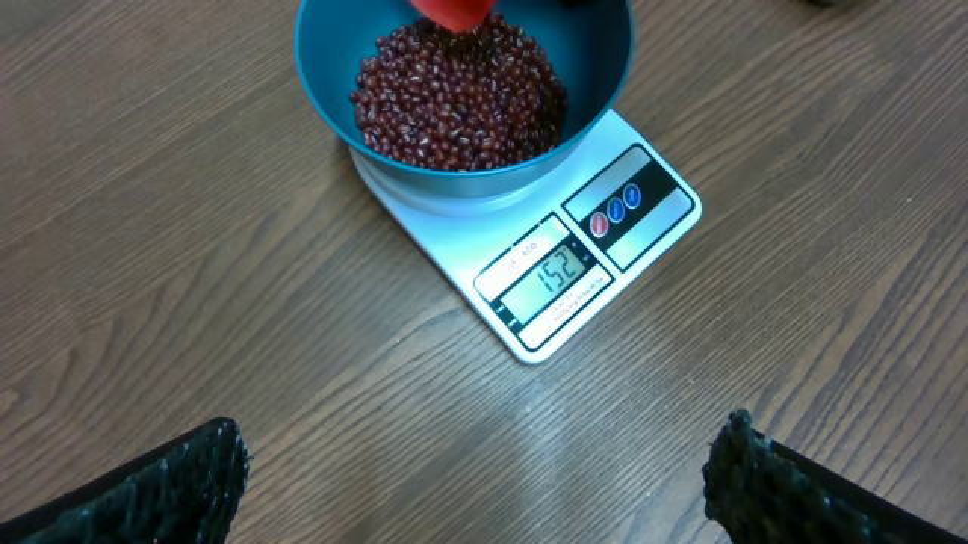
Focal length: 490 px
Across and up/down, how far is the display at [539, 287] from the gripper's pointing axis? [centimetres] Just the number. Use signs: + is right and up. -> +3.1, -6.2
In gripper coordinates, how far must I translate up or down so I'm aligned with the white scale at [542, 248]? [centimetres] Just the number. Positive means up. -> -4.3
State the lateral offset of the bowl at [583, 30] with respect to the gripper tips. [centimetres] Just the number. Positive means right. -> +5.6
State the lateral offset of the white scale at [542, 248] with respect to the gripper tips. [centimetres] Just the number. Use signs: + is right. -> +3.4
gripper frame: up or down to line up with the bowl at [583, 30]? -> up
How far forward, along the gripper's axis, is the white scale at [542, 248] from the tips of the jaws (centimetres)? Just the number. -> 20.0
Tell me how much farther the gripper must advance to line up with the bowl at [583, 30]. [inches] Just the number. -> 9.7
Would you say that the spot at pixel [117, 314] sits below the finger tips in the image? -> no
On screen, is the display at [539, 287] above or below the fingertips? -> above
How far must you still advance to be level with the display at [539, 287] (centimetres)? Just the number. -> 18.5
